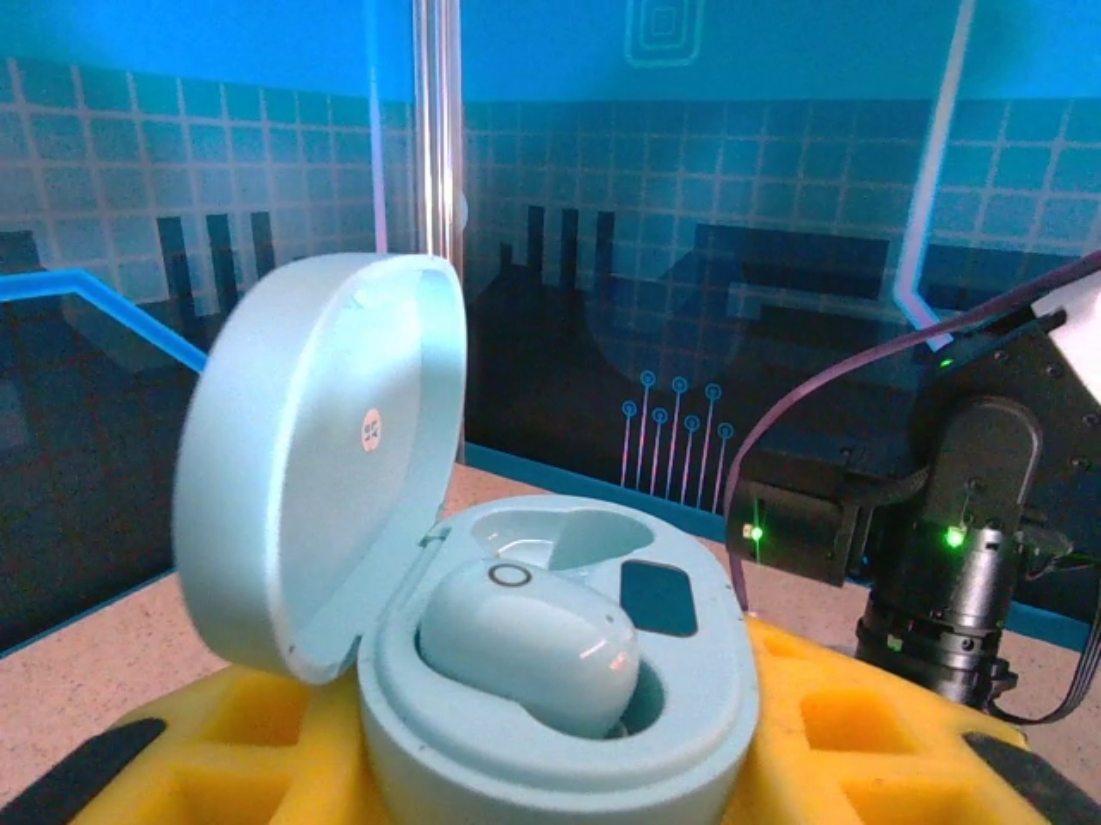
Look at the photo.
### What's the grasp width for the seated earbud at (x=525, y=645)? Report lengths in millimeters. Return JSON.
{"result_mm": 12}

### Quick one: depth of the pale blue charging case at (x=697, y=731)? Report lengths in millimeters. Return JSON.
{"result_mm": 54}

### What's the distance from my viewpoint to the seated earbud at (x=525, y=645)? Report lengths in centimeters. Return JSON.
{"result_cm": 6}

